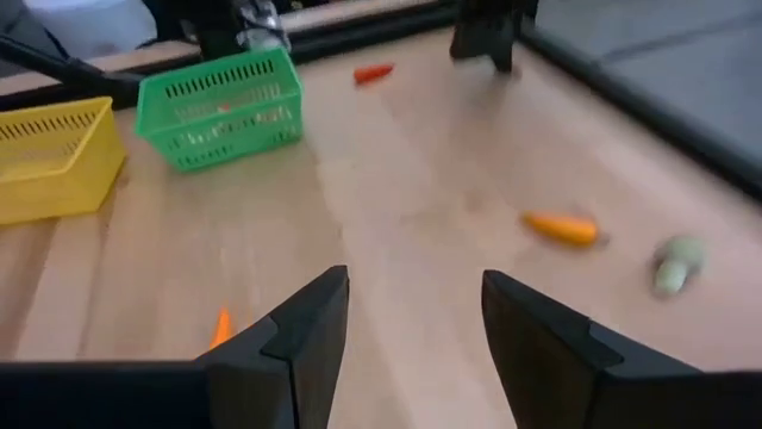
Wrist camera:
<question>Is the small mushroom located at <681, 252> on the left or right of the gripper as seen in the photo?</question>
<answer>right</answer>
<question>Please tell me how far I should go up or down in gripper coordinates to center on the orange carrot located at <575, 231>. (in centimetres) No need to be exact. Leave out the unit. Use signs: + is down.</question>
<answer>5</answer>
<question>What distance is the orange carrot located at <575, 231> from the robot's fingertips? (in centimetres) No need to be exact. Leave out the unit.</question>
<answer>21</answer>
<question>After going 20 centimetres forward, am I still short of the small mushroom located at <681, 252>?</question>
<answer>nope</answer>
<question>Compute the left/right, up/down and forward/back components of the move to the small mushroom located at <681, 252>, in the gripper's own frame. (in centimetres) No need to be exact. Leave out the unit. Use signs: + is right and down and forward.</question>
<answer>18, 5, 12</answer>
